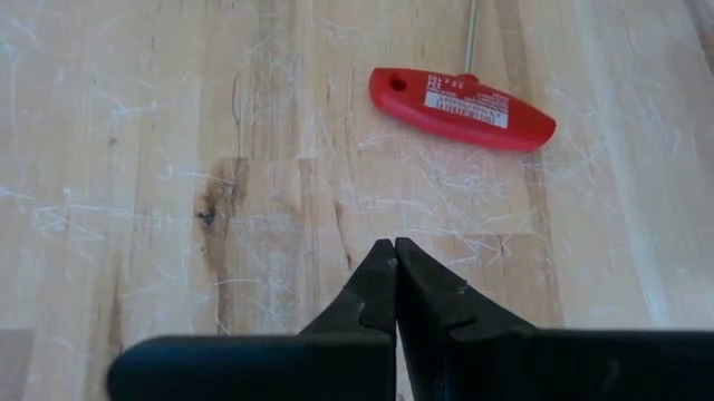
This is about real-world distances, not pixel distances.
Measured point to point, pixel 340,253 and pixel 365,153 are 41mm apart.
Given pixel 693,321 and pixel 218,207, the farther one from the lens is pixel 693,321.
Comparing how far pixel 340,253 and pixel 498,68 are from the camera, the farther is pixel 498,68.
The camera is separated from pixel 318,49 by 153mm.
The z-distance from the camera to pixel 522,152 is 157mm.
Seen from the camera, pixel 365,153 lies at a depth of 144mm.
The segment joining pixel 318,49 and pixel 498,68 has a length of 82mm.
